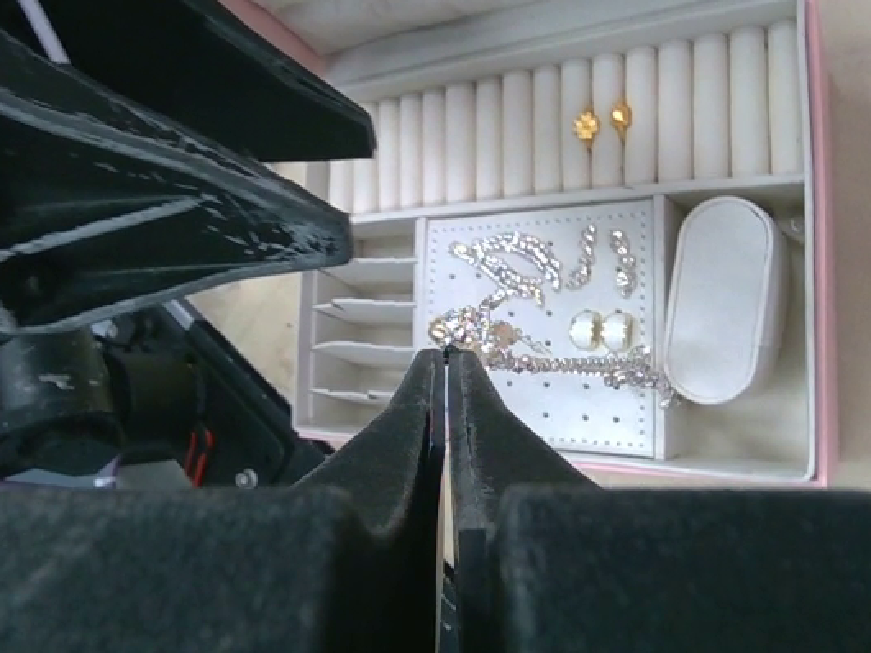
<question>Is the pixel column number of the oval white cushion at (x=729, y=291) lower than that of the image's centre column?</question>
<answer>No.</answer>
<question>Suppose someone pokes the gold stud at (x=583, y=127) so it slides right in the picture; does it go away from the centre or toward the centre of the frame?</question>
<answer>Away from the centre.</answer>
